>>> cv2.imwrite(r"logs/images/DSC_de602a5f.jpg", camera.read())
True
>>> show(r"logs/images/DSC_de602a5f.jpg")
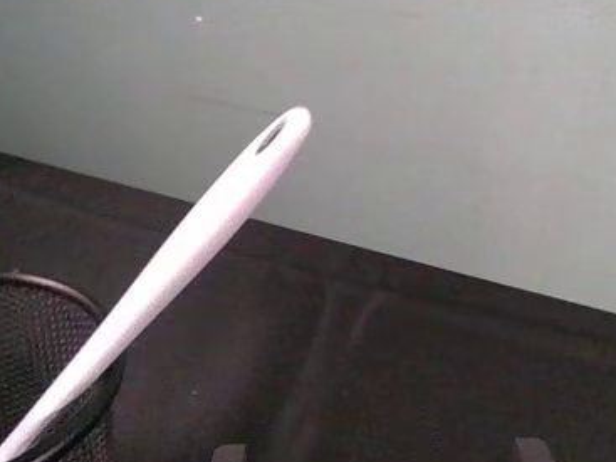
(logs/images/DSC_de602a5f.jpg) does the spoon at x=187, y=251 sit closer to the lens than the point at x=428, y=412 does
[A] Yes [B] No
[A]

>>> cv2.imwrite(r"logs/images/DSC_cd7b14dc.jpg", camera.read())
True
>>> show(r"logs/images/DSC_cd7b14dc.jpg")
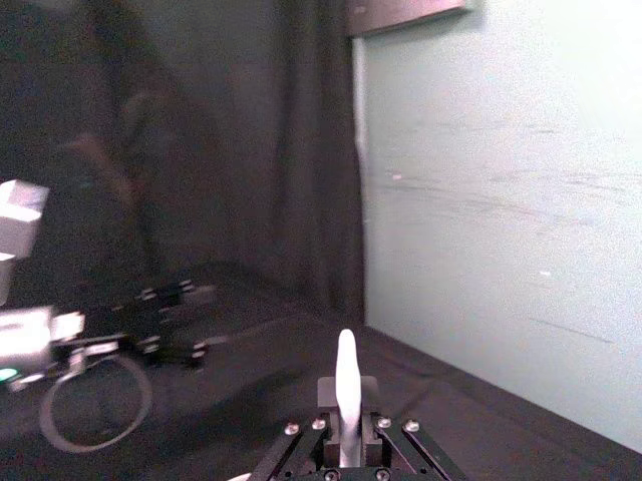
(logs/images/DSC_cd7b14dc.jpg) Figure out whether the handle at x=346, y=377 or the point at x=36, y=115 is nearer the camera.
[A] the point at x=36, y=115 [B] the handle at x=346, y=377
[B]

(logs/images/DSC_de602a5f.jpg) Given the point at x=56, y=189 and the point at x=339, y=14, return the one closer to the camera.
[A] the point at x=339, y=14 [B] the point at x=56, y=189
[B]

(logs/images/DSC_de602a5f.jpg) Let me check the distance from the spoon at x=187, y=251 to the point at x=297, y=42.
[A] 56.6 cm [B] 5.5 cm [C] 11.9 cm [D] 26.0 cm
[A]

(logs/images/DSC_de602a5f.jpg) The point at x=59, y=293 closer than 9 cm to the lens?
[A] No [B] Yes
[A]

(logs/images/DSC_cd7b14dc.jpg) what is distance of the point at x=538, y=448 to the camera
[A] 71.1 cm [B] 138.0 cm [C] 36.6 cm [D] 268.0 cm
[C]

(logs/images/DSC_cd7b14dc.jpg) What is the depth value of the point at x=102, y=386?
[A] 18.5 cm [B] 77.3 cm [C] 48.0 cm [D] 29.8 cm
[C]

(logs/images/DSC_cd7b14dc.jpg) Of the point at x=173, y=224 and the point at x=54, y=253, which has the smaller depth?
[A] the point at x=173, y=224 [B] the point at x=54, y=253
[B]

